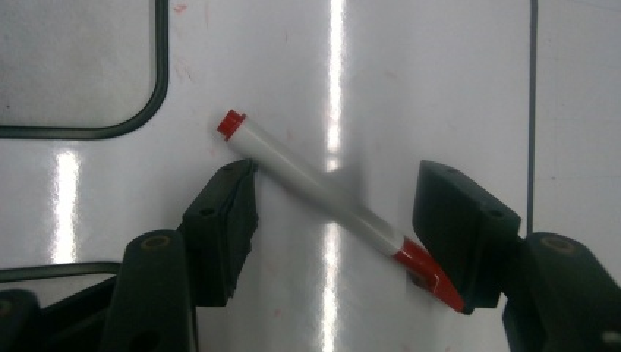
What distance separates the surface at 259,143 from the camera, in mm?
106 mm
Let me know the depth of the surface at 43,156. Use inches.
3.4 in
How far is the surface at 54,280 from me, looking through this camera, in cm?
9.2 cm
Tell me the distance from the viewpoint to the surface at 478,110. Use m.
0.137 m
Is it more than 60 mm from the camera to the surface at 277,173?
Yep
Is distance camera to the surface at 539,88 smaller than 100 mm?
Nope
